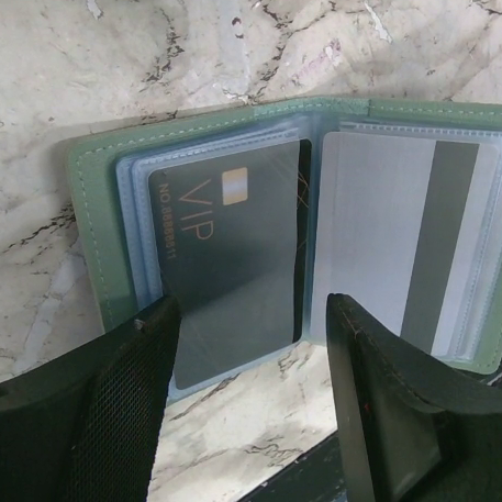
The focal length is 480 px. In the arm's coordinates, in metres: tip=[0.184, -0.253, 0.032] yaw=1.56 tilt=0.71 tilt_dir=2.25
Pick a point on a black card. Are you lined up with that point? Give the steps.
Black card: pixel (230, 232)
Going straight down, the gripper lands at: (229, 284)
Error right in the image ≈ 0.001 m
Error up in the image ≈ 0.020 m
Image right, in the arm's axes = (cos(yaw), sin(yaw)) = (cos(1.56), sin(1.56)) = (0.011, 1.000)
Image up, in the arm's axes = (-sin(yaw), cos(yaw)) = (-1.000, 0.011)
Move = error right × image right + error up × image up = 0.001 × (0.011, 1.000) + 0.020 × (-1.000, 0.011) = (-0.020, 0.001) m
New position = tip + move = (0.184, -0.253) + (-0.020, 0.001) = (0.164, -0.252) m
Distance to move = √((-0.020)² + 0.001²) = 0.02002 m
Lined up (within 0.02 m)? 0.02002 ≥ 0.02, so no
